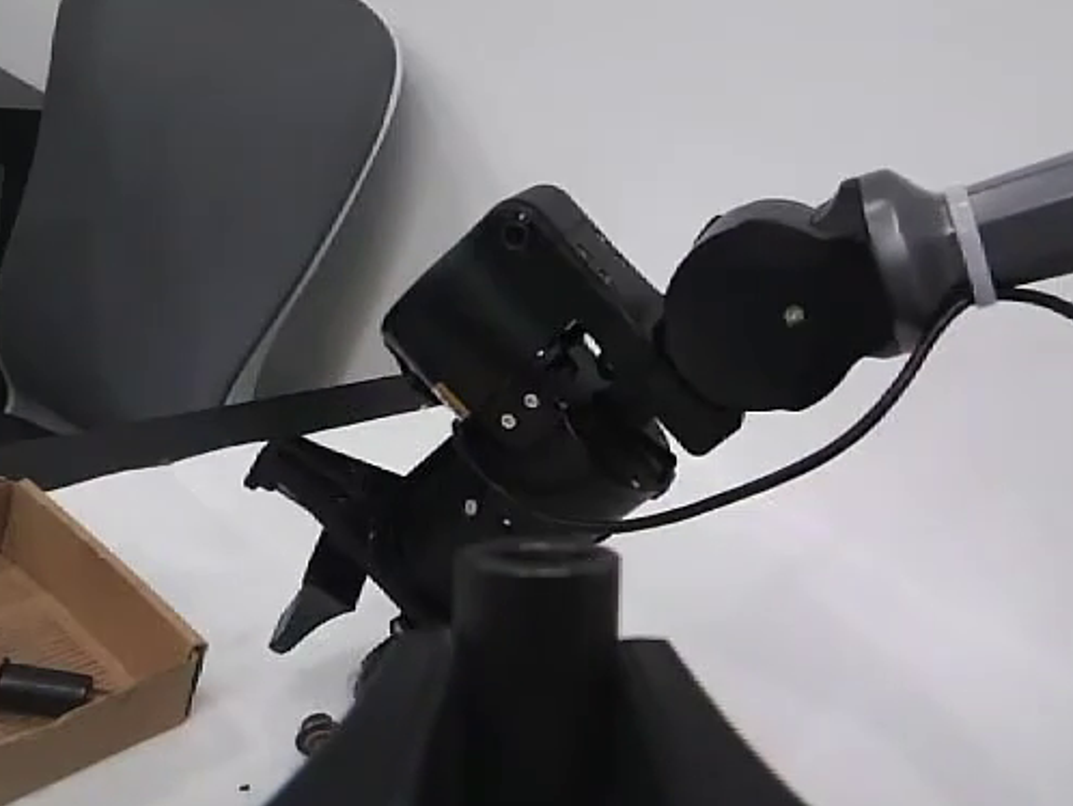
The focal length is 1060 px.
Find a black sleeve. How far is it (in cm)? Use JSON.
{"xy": [537, 666], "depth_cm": 9.5}
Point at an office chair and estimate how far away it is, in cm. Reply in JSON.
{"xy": [197, 197], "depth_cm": 105.3}
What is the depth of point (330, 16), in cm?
100.9
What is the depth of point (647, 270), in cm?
86.6
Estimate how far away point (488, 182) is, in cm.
96.1
